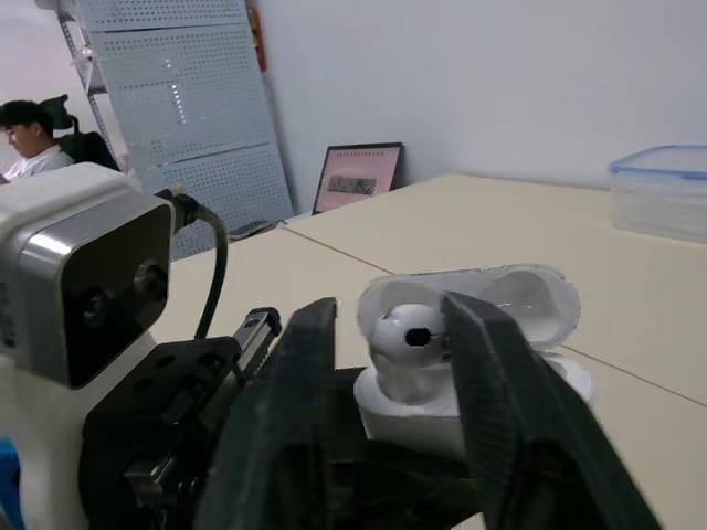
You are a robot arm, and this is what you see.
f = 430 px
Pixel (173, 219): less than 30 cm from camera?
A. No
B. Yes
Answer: B.
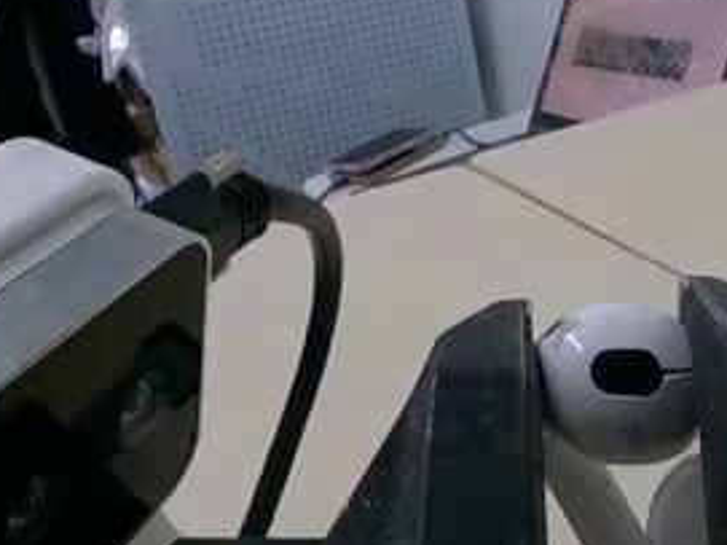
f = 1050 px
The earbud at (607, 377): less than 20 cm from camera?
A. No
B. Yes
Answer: B.
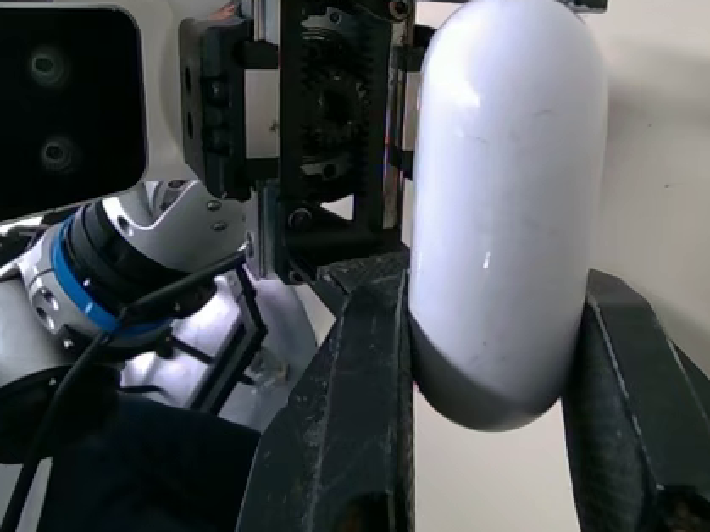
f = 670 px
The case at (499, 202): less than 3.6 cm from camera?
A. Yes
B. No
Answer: B.
